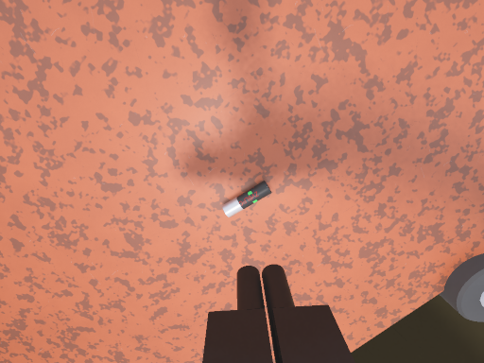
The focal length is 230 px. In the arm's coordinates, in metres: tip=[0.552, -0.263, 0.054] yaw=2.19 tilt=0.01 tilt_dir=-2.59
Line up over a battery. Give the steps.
Battery: pixel (246, 198)
Where the gripper would land: (248, 196)
Error right in the image ≈ -0.003 m
Error up in the image ≈ -0.002 m
Image right, in the arm's axes = (cos(yaw), sin(yaw)) = (cos(2.19), sin(2.19)) = (-0.580, 0.814)
Image up, in the arm's axes = (-sin(yaw), cos(yaw)) = (-0.814, -0.580)
Move = error right × image right + error up × image up = -0.003 × (-0.580, 0.814) + (-0.002) × (-0.814, -0.580) = (0.003, -0.001) m
Target = tip + move = (0.552, -0.263) + (0.003, -0.001) = (0.555, -0.264) m
Distance to move = √(0.003² + (-0.001)²) = 0.003 m
Lined up to begin with (within 0.02 m)? 0.003 < 0.02, so yes
